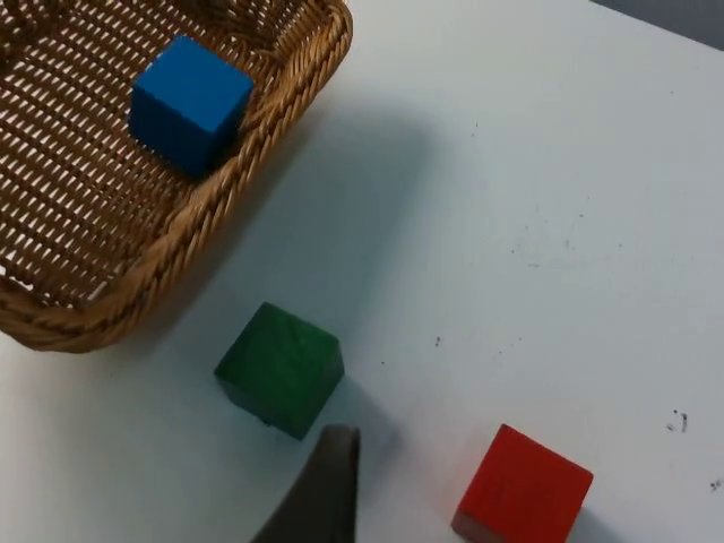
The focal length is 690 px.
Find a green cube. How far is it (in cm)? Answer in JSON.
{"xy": [279, 368], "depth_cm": 36.1}
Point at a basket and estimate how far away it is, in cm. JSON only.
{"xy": [260, 125], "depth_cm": 41.0}
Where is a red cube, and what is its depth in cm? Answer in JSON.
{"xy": [524, 490], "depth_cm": 32.8}
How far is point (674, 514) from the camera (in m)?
0.370
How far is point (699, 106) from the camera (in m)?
0.502
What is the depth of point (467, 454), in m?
0.388
